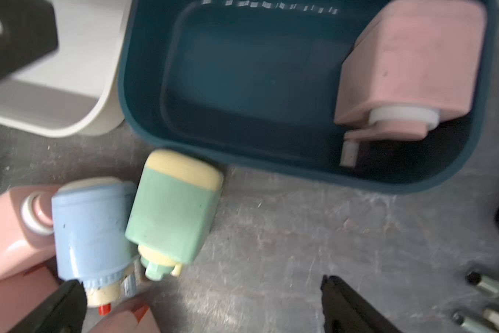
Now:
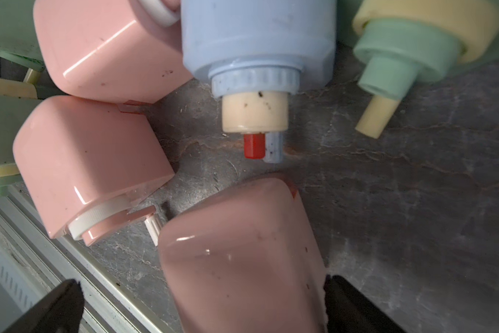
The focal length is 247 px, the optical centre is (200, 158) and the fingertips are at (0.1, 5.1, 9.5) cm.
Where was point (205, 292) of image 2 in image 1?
out of view
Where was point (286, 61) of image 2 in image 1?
[109, 273]
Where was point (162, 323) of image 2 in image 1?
out of view
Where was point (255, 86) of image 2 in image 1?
[94, 286]
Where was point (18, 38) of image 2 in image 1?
out of view
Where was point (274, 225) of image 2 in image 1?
out of view
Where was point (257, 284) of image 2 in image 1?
out of view
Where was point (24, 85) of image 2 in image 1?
out of view
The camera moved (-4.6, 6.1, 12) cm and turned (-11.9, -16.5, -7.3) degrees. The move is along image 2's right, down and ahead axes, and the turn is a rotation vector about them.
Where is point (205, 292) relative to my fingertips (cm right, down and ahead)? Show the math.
Same point in image 1: out of view, so can't triangulate
Estimated depth ≈ 9.2 cm
Right of the camera ≈ 0.2 cm
Down from the camera ≈ 4.7 cm
From the fingertips = (right, down, depth) - fingertips = (0.2, 4.7, 9.2) - (0.1, 5.1, 9.5) = (0.1, -0.4, -0.3) cm
Between the fingers? yes
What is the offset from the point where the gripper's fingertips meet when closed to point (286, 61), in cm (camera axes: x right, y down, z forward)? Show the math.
Same point in image 1: (109, 273)
Lens distortion: small, but non-square pixels can throw off triangulation
Estimated depth ≈ 7.9 cm
Right of the camera ≈ 2.8 cm
Down from the camera ≈ -2.9 cm
From the fingertips = (right, down, depth) - fingertips = (2.8, -2.9, 7.9) - (0.1, 5.1, 9.5) = (2.7, -8.0, -1.6) cm
Between the fingers? no
